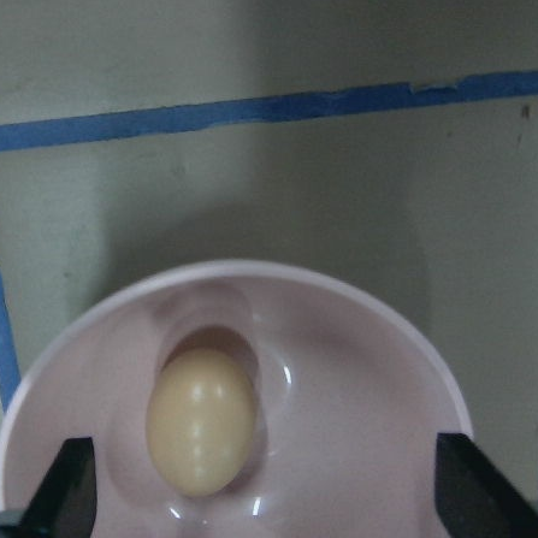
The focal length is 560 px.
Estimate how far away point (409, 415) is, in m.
0.197
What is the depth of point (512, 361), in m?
0.248
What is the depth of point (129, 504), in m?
0.226
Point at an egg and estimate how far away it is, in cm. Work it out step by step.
Location: (202, 408)
Endpoints: (200, 348), (200, 496)
Size in pixels = 496 - 348 = 148 px
Real size ~ 5.4 cm
Distance from the camera = focal length * real size / size in pixels = 560 * 5.4 / 148 = 20.4 cm
